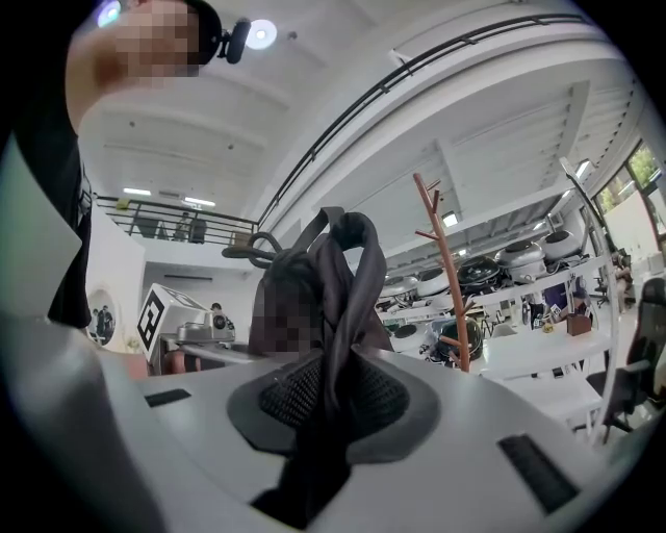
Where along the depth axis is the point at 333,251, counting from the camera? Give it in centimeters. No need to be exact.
About 13cm
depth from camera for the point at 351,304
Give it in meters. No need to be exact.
About 0.11m
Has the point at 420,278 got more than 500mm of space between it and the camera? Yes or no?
Yes
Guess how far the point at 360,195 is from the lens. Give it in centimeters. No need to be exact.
About 205cm
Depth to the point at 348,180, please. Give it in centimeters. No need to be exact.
About 144cm
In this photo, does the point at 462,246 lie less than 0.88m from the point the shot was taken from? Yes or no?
No
